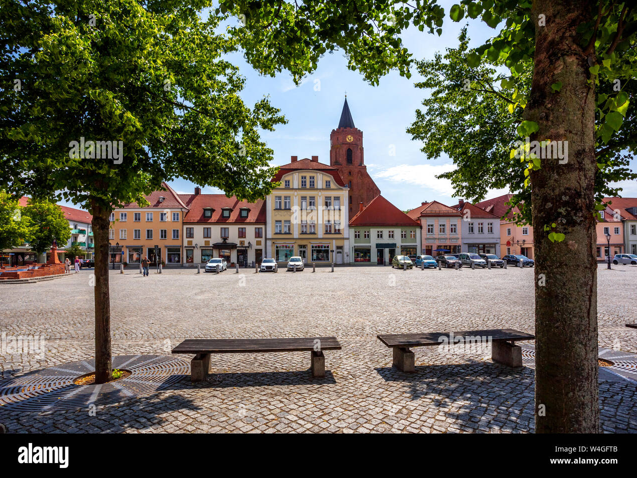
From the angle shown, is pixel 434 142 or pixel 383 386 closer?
pixel 383 386

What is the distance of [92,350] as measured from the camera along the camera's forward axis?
7.01 metres

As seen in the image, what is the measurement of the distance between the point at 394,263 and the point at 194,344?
127 ft

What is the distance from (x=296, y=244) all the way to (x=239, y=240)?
338 inches

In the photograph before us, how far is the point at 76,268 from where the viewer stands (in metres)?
37.0

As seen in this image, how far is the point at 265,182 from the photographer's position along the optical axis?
7130 mm

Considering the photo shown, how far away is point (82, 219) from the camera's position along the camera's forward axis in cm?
7537

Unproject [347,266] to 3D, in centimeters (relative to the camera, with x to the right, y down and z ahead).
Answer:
(393, 379, 4713)

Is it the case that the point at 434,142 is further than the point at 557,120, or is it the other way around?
the point at 434,142

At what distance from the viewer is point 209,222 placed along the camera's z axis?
2035 inches

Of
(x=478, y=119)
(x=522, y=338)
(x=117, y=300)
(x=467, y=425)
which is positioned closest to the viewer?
(x=467, y=425)

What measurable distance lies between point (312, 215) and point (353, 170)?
973 inches

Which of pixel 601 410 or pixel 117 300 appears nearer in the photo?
pixel 601 410

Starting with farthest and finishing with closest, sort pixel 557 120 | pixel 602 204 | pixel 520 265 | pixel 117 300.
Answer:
pixel 520 265 > pixel 117 300 > pixel 602 204 > pixel 557 120

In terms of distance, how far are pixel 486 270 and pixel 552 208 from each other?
123 ft

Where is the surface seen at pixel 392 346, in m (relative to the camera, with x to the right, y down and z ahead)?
(1.22, 1.76, 5.68)

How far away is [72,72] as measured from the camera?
3878 millimetres

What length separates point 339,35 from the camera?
3.63 m

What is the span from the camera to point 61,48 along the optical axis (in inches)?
151

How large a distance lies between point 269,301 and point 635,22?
12761mm

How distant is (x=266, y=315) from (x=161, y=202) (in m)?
48.2

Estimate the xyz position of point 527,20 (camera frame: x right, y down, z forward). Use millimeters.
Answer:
(1649, -1723, 2731)

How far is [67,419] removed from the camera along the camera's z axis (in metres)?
4.07
